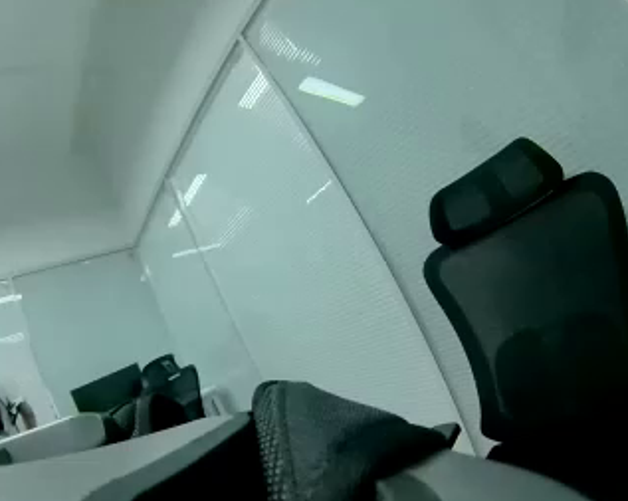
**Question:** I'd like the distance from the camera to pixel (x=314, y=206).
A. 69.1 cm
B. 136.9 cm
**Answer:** B

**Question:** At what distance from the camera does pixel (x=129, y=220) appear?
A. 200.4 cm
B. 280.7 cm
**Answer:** B

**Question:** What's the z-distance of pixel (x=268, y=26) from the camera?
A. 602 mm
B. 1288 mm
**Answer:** B

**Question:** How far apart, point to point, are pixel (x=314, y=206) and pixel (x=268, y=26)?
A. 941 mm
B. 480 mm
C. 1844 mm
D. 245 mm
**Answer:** A

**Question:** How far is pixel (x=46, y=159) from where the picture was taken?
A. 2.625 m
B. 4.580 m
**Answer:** A

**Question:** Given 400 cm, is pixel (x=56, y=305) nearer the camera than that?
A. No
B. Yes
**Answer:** B

